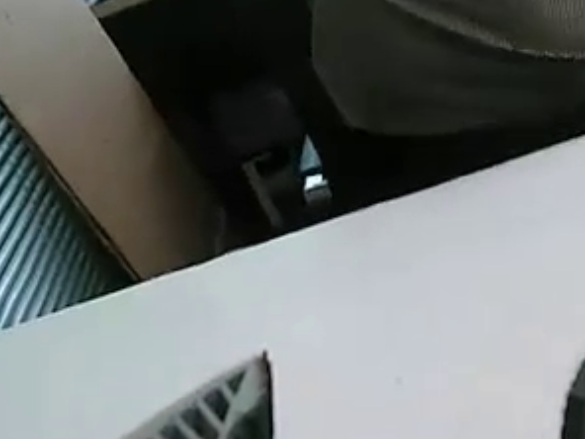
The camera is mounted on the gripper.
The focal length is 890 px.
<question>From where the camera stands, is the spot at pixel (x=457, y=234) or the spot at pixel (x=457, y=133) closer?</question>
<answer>The spot at pixel (x=457, y=234)</answer>
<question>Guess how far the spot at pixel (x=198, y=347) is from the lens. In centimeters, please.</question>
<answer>57.5 centimeters</answer>
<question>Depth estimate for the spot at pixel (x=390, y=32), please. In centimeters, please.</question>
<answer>74.2 centimeters</answer>
